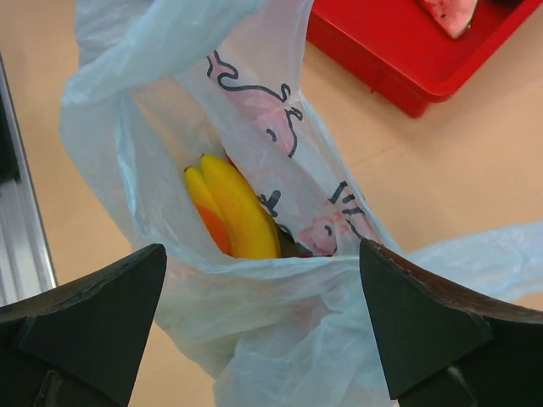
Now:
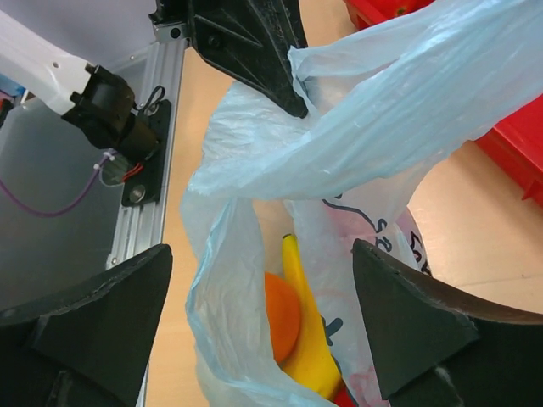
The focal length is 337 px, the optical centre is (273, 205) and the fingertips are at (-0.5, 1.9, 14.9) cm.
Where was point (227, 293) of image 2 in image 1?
[163, 211]
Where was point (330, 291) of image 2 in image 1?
[261, 170]
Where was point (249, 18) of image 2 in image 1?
out of view
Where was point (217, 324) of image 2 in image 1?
[171, 239]
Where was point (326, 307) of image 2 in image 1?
[262, 185]
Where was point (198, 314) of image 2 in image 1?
[153, 235]
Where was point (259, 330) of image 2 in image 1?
[202, 235]
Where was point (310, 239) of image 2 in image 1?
[228, 128]
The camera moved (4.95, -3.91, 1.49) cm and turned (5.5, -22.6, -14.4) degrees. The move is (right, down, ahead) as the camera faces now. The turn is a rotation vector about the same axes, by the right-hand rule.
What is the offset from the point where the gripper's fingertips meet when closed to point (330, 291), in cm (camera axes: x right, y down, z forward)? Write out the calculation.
In image 1: (261, 170)
Lens distortion: small
Corrected for the turn = (261, 170) rotated by (-5.5, 22.6, 14.4) degrees = (403, 217)
Disparity in y = 217 - 291 = -74 px
Pixels from centre = 217 - 205 = 12 px
Depth = (focal length · move down - pixels from centre · move ahead) / disparity = (337 · (-3.91) - 12 · 1.49) / (-74) = (-1317.67 - 17.88) / (-74) = -1335.55 / (-74) = 18.0 cm
Right of the camera = (x - centre x) · depth / focal length = (330 - 273) · 18.0 / 337 = 3.0 cm
Down from the camera = (y - centre y) · depth / focal length = (291 - 205) · 18.0 / 337 = 4.6 cm
From the fingertips = (right, down, depth) - fingertips = (3.0, 4.6, 18.0) - (-0.5, 1.9, 14.9) = (3.5, 2.7, 3.1) cm
Would the fingertips close on that exact spot? no
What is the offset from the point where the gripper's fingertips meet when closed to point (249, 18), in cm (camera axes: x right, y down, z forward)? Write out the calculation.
In image 1: out of view, so can't triangulate
Estimated depth ≈ 16.4 cm
Right of the camera ≈ -1.2 cm
Down from the camera ≈ -9.3 cm
From the fingertips = (right, down, depth) - fingertips = (-1.2, -9.3, 16.4) - (-0.5, 1.9, 14.9) = (-0.7, -11.2, 1.5) cm
Would the fingertips close on that exact spot? no
